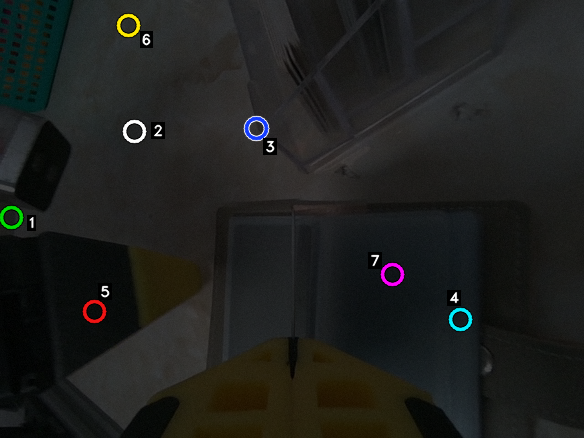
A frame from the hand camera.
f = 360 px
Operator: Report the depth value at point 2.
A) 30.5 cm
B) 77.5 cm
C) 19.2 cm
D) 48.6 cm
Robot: A
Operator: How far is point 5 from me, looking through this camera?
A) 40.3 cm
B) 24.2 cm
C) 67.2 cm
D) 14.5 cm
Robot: D
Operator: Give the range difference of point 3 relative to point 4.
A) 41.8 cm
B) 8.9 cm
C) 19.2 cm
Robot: B
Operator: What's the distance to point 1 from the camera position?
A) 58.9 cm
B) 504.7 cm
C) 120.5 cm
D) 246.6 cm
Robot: A
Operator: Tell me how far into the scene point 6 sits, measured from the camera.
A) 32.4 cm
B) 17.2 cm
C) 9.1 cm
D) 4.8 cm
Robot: A
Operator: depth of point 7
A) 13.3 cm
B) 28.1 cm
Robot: A
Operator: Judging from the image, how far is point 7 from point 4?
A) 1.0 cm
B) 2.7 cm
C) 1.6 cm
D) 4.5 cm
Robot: B
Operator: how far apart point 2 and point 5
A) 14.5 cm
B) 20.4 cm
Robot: B
